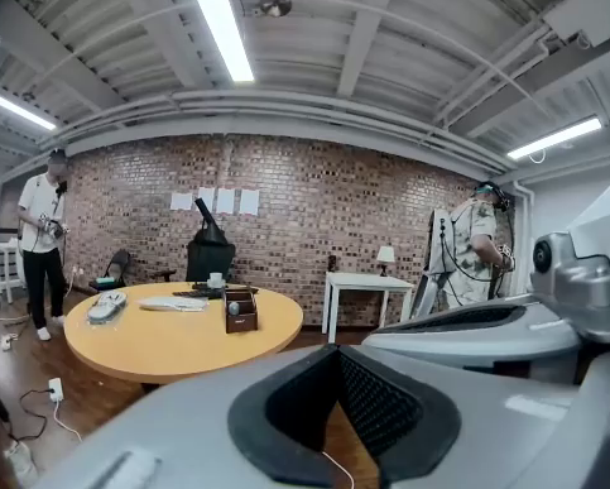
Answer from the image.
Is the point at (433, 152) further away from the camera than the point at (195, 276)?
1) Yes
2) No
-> 1
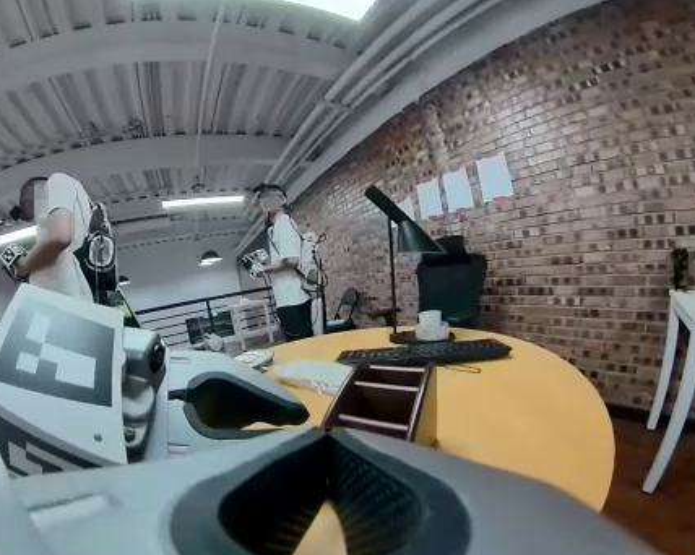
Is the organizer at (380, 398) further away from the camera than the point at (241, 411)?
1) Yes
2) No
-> 1
